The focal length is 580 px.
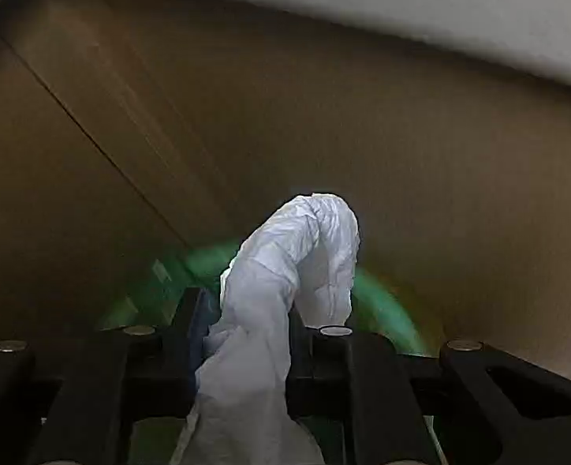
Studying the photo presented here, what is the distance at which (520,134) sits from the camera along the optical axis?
22.2 centimetres

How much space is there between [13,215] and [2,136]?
62 mm

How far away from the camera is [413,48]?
21.5 cm

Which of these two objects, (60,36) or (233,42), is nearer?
(233,42)

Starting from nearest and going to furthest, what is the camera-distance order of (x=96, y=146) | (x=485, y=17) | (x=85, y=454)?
(x=85, y=454) < (x=485, y=17) < (x=96, y=146)

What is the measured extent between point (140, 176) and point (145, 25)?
16.0 centimetres

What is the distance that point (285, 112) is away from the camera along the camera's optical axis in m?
0.322

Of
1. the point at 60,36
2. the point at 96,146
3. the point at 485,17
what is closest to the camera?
the point at 485,17

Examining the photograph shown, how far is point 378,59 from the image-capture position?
0.767ft

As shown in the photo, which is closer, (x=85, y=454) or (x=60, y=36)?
(x=85, y=454)

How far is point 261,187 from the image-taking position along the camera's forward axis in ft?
1.493

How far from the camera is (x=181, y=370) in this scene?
0.092 meters

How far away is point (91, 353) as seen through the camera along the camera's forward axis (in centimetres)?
8.8

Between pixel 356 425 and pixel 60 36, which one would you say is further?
pixel 60 36

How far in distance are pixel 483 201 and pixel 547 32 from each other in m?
0.138

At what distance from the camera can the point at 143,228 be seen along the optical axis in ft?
1.664

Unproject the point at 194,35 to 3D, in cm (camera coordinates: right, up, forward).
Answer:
(-5.0, 10.9, 31.0)

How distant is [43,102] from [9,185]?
6.4 cm

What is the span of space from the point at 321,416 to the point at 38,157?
1.154 ft

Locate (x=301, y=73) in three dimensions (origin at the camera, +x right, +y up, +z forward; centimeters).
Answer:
(0.9, 7.7, 27.9)

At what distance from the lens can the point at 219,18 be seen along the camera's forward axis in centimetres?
27.7

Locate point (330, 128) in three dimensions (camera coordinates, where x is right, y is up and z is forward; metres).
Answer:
(0.024, 0.055, 0.307)

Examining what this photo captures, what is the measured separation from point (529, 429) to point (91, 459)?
0.172 feet
